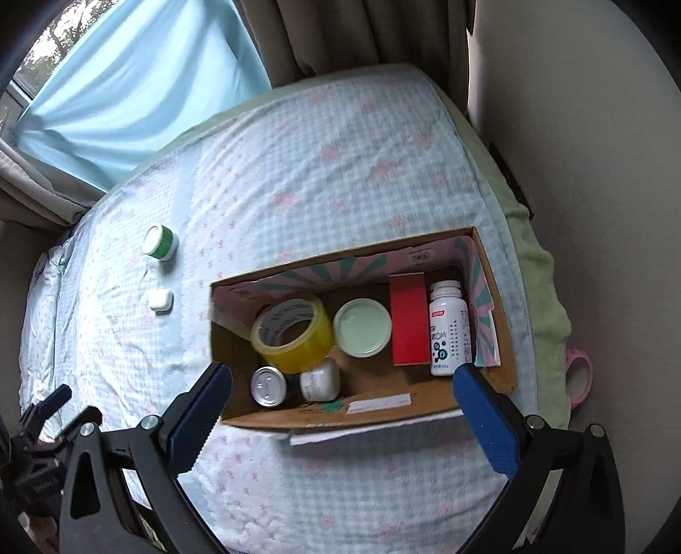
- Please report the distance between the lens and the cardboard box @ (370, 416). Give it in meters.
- Its depth is about 0.222 m.
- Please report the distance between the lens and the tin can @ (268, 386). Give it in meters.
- Its depth is about 0.303 m.
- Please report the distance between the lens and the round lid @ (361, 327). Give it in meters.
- Its depth is about 0.297 m.
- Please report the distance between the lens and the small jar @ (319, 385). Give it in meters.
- Its depth is about 0.278 m.
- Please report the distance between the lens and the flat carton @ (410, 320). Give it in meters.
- Its depth is about 0.284 m.
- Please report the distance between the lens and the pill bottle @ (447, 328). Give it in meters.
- Its depth is about 0.264 m.
